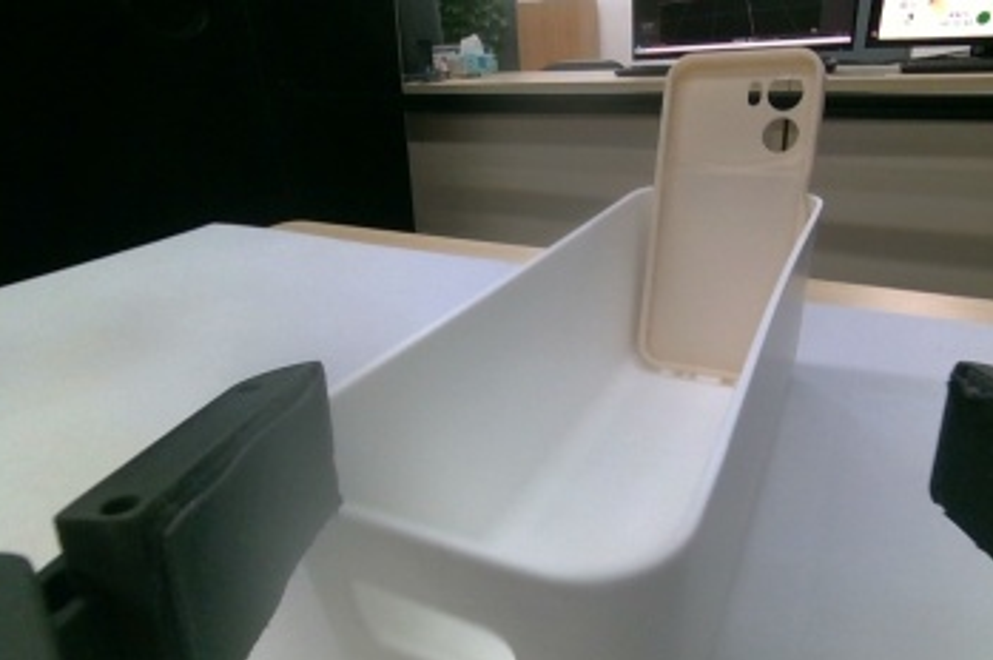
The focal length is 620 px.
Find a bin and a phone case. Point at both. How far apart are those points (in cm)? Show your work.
Bin: pixel (445, 374), depth ≈ 19.6 cm
Phone case: pixel (729, 214), depth ≈ 32.9 cm
Offset across the image ≈ 14.5 cm
Depth offset = 32.9 - 19.6 = 13.3 cm
Straight-line distance = sqrt(offset across the image^2 + depth offset^2) = sqrt(14.5^2 + 13.3^2) = 19.7 cm
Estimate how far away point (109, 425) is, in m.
0.326
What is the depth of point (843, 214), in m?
1.427
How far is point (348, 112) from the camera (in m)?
1.451
